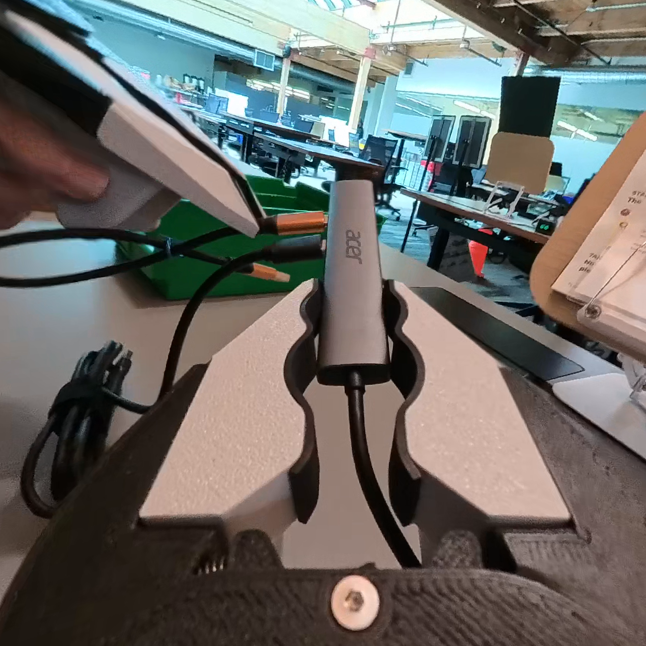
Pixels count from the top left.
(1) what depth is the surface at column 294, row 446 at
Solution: 8 centimetres.
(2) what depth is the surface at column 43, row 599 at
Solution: 6 centimetres.
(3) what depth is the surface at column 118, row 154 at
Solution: 15 centimetres.
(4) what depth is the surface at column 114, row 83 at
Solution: 16 centimetres.
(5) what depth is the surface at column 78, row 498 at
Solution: 7 centimetres.
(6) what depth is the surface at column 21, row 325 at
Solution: 33 centimetres.
